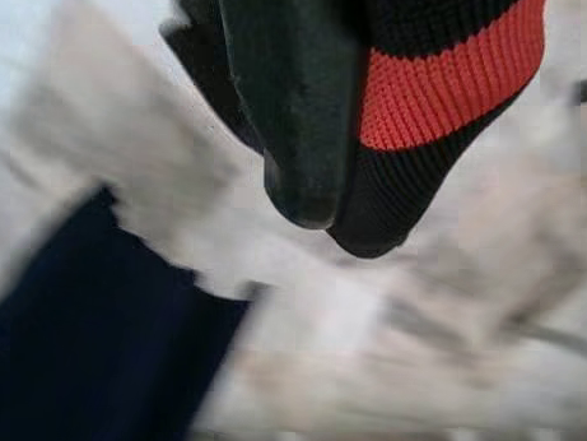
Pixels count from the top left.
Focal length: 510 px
How far from the camera would you say the point at (509, 260) is? Measure in cm. Round it.
Answer: The z-distance from the camera to the point at (509, 260) is 84 cm.
How far from the camera would you say the point at (320, 314) is? Measure in cm. Round it.
Answer: The z-distance from the camera to the point at (320, 314) is 92 cm.
How far from the camera would you say the point at (534, 8) is? Measure in cm. Round it.
Answer: The z-distance from the camera to the point at (534, 8) is 6 cm.
How far from the camera would you say the point at (94, 151) is? Measure in cm. Round it.
Answer: The z-distance from the camera to the point at (94, 151) is 80 cm.
How far from the camera would you say the point at (445, 352) is? Measure in cm. Round it.
Answer: The z-distance from the camera to the point at (445, 352) is 96 cm.
